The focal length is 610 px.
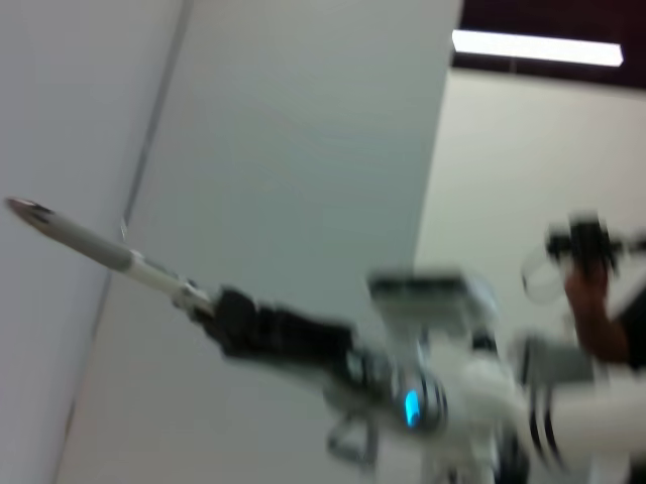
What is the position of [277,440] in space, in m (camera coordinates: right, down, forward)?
(-0.049, 0.245, 0.772)

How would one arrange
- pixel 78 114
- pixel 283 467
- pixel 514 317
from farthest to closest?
pixel 514 317 > pixel 283 467 > pixel 78 114

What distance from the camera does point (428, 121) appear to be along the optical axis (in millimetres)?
817

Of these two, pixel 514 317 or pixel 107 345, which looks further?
pixel 514 317

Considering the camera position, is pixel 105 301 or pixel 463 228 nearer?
pixel 105 301

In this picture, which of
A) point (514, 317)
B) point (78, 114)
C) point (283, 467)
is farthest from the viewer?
point (514, 317)

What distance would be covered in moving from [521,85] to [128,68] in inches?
108.23

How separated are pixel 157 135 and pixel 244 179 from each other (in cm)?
13.3

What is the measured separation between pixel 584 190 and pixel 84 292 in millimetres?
2739

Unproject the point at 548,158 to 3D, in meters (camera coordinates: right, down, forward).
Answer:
(1.135, -0.420, 3.026)

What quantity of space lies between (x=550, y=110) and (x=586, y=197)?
47.6 centimetres

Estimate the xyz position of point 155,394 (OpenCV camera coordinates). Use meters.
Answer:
(-0.203, 0.191, 0.784)

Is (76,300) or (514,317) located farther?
(514,317)

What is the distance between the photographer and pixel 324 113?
0.82 m

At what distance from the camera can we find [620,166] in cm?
300.2

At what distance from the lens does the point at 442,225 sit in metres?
2.95

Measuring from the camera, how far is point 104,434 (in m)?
0.78

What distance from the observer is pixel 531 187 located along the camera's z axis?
299.0 cm

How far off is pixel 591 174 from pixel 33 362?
2879mm

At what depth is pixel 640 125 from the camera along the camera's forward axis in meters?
3.05

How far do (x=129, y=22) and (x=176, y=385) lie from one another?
449mm

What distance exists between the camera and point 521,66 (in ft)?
10.83

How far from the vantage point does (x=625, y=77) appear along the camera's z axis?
3257mm
